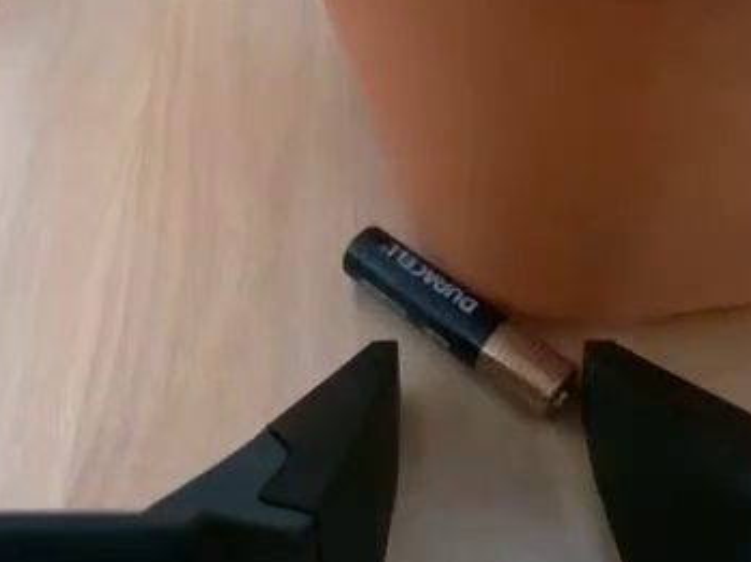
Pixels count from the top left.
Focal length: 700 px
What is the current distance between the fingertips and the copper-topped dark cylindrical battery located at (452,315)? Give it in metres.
0.010 m
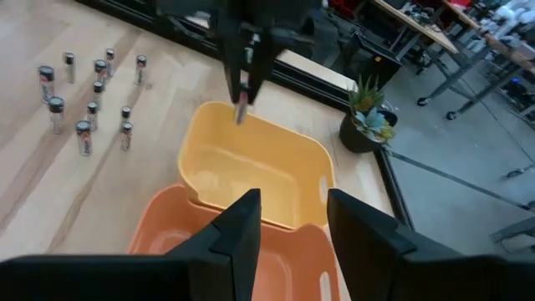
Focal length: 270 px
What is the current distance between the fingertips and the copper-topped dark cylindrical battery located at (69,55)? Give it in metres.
0.372 m
